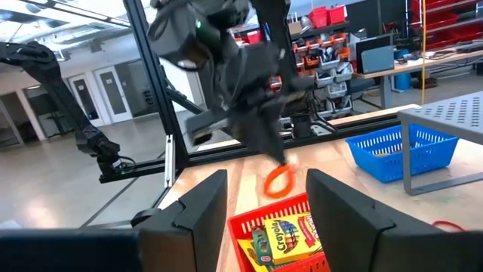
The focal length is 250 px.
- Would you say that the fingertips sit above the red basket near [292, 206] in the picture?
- Yes.
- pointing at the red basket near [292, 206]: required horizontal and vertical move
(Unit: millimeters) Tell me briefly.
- The offset is 60 mm right and 162 mm down.
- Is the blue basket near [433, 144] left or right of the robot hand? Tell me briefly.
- Right, as far as I can tell.
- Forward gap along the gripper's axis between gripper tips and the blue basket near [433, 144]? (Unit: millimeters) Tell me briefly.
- Close to 273 mm.
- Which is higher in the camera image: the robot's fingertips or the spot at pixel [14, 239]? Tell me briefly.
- The robot's fingertips are higher in the camera image.
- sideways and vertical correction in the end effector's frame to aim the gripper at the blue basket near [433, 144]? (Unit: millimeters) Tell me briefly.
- It's 303 mm right and 96 mm down.
